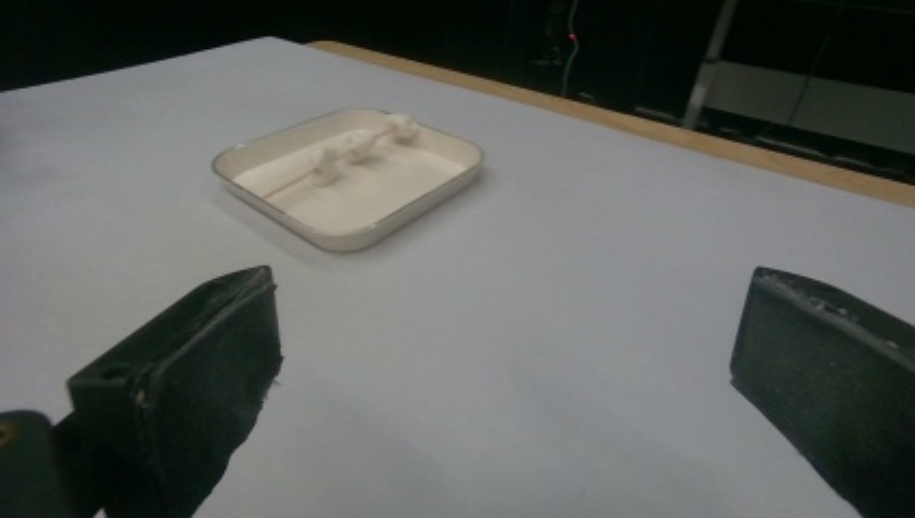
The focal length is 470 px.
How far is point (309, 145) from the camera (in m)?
0.379
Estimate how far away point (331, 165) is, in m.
0.341
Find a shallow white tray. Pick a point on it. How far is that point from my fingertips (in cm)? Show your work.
Where the fingertips would meet: pixel (493, 294), depth ≈ 11.2 cm
Shallow white tray: pixel (389, 188), depth ≈ 33.1 cm
Ahead = object depth - fingertip depth = 33.1 - 11.2 = 21.9 cm
Right of the fingertips ≈ -5.6 cm
Down from the fingertips ≈ -5.9 cm
Total distance = sqrt(ahead^2 + right^2 + down^2) = sqrt(21.9^2 + (-5.6)^2 + (-5.9)^2) = 23.4 cm
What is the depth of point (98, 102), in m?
0.446
